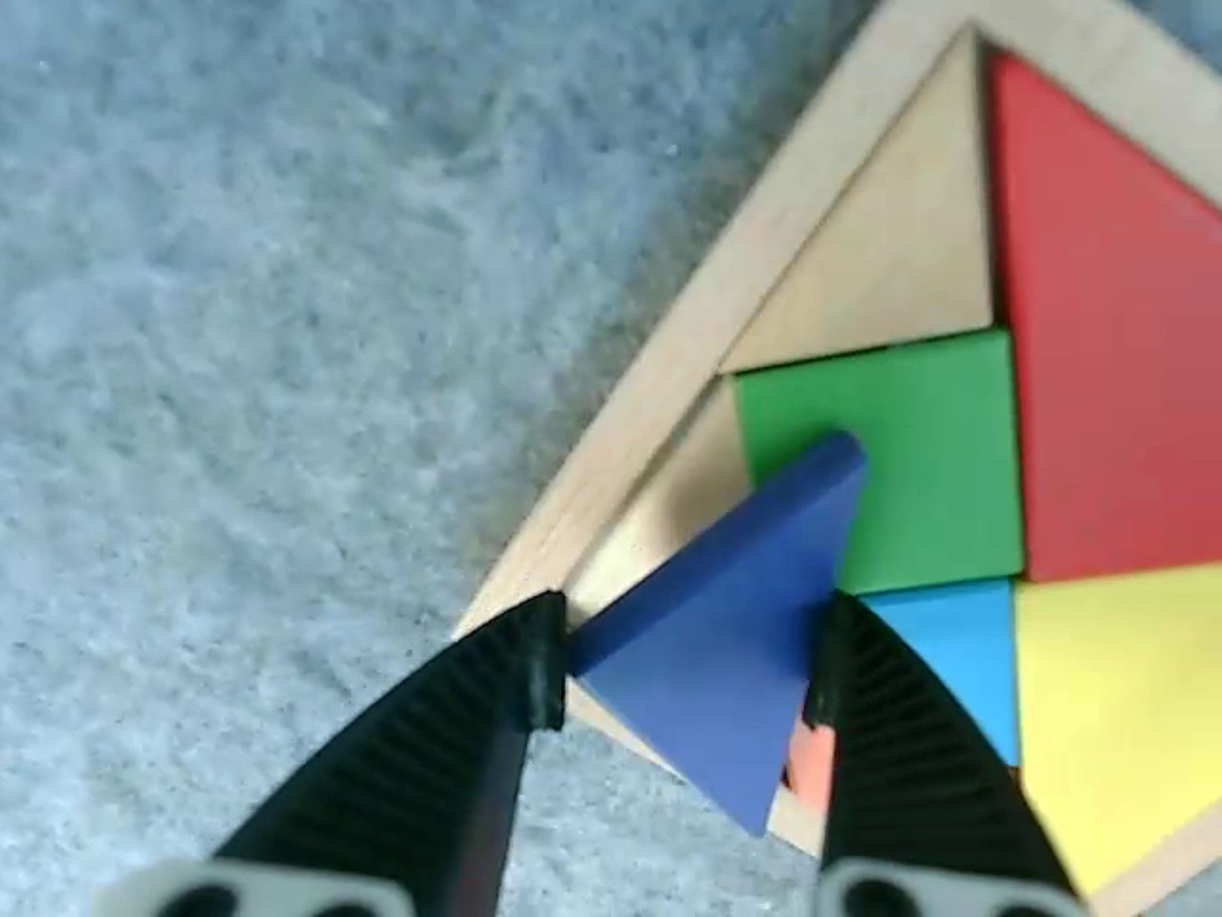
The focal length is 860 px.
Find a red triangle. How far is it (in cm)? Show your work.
Location: (1108, 325)
Edges: (1099, 120), (1138, 568)
Span in pixels = √((1138 - 1099)² + (568 - 120)²) = 450 px
Actual span ≈ 6.2 cm
Distance = focal length · actual span / span in pixels = 860 · 6.2 / 450 = 11.8 cm
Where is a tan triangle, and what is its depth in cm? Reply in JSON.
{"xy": [898, 251], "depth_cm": 10.9}
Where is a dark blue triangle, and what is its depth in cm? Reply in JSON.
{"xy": [736, 633], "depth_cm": 11.3}
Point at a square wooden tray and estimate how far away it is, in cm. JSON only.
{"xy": [764, 237], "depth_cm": 11.0}
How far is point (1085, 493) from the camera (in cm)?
11.9
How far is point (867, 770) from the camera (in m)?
0.090
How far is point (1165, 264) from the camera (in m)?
0.106
